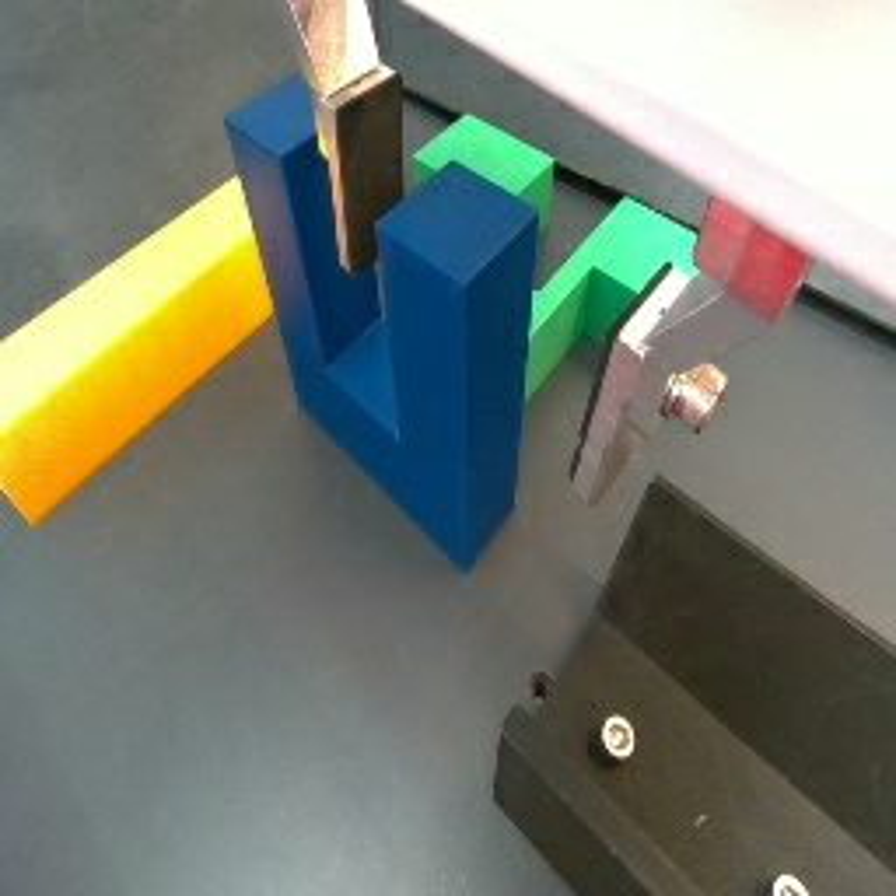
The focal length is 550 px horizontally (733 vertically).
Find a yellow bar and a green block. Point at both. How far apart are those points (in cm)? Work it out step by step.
Yellow bar: at (78, 379), depth ≈ 21.3 cm
Green block: at (526, 173), depth ≈ 27.5 cm
Gap in the image plane ≈ 20.4 cm
Depth gap = 27.5 - 21.3 = 6.2 cm
Straight-line distance = √(gap in the image plane² + depth gap²) = √(20.4² + 6.2²) = 21.3 cm
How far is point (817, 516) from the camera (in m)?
0.208
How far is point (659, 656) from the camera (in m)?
0.175
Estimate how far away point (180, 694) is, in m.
0.185
